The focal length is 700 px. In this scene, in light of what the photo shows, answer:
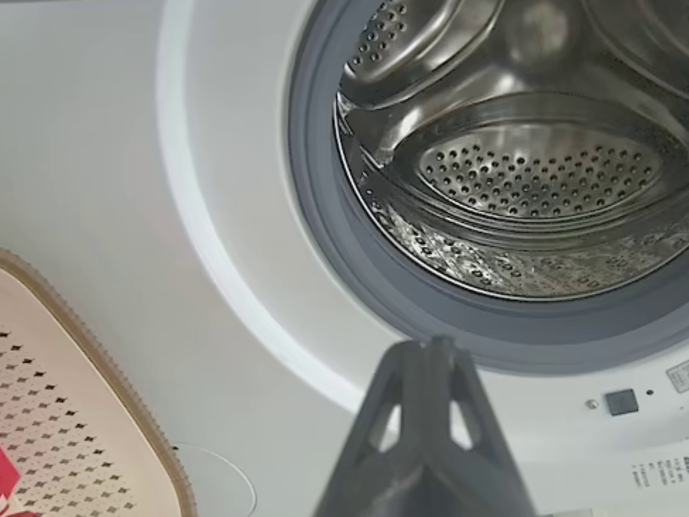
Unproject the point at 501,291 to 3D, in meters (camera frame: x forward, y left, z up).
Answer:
(0.551, -0.125, -0.027)

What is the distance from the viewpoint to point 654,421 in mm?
511

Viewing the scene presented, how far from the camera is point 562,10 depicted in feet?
2.442

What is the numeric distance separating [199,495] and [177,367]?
6.12 inches

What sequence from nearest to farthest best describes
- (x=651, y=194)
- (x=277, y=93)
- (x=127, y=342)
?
1. (x=277, y=93)
2. (x=127, y=342)
3. (x=651, y=194)

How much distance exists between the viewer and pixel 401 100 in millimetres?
846

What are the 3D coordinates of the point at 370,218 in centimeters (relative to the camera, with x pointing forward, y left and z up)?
(52.2, -1.9, 2.9)

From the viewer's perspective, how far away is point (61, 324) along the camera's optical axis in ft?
1.664

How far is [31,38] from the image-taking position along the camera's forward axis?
46.3 centimetres

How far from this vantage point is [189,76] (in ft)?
1.540

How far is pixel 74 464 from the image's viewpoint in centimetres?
56.0

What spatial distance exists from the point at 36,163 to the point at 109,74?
95mm

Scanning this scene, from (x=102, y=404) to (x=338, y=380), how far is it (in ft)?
0.574

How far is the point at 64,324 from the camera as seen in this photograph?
1.666ft

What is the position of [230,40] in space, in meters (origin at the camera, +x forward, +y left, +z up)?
(0.452, 0.069, 0.133)

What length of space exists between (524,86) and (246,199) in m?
0.428

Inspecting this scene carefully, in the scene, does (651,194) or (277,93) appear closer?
(277,93)

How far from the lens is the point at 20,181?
1.707 feet

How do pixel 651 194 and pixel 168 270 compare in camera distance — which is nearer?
pixel 168 270

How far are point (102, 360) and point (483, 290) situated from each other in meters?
0.290

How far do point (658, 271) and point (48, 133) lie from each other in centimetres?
43.5

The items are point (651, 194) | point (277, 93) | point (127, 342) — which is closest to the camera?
point (277, 93)

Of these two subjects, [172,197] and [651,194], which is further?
[651,194]
